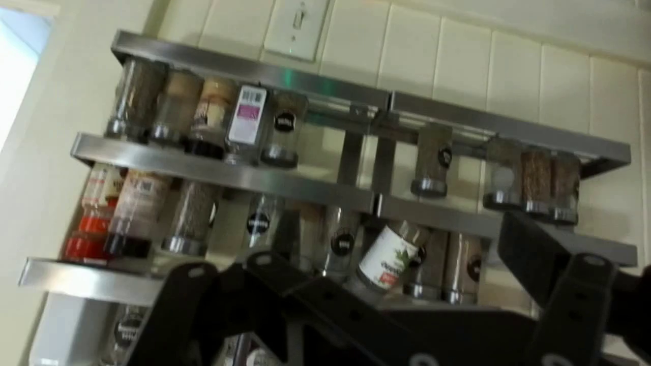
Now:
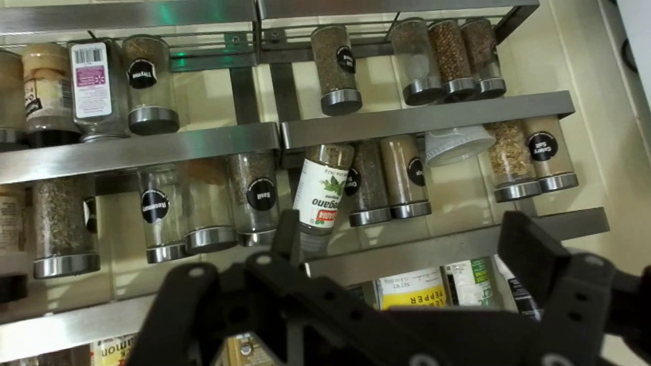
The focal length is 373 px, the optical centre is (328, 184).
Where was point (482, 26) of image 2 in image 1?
[571, 162]
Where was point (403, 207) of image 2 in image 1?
[453, 293]
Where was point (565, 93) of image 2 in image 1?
[632, 248]
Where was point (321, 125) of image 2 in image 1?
[409, 206]
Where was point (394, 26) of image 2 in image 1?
[493, 140]
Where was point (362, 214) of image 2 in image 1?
[416, 287]
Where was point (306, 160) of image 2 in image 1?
[386, 227]
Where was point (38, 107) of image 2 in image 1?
[204, 122]
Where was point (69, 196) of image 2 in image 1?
[206, 196]
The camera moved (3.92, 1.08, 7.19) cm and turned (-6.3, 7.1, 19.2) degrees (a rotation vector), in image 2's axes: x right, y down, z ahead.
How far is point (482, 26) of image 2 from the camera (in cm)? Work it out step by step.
Match in image 1: (571, 162)
Lens distortion: small
Without the rotation = (571, 162) rotated by (6.3, -7.1, -19.2) degrees = (489, 56)
Shift in y = 56 - 26 = 30 px
Pixels from centre = 56 - 184 = -128 px
Depth = (focal length × move down - pixels from centre × move ahead) / shift = (373 × 1.08 - (-128) × 7.19) / 30 = (402.84 - (-920.32)) / 30 = 1323.16 / 30 = 44.1 cm
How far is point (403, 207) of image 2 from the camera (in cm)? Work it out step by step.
Match in image 1: (453, 293)
Lens distortion: small
Without the rotation = (453, 293) rotated by (6.3, -7.1, -19.2) degrees = (423, 211)
Shift in x = 423 - 403 = 20 px
Pixels from centre = 423 - 328 = 95 px
Depth = (focal length × move right - pixels from centre × move ahead) / shift = (373 × 3.92 - 95 × 7.19) / 20 = (1462.16 - 683.05) / 20 = 779.11 / 20 = 39.0 cm
